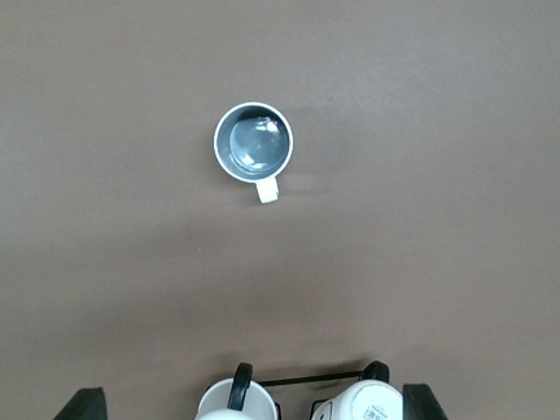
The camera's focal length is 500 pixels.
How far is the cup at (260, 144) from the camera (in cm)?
56.5
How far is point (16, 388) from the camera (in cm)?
65.6
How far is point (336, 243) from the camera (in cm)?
62.3
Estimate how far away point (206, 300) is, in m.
0.636
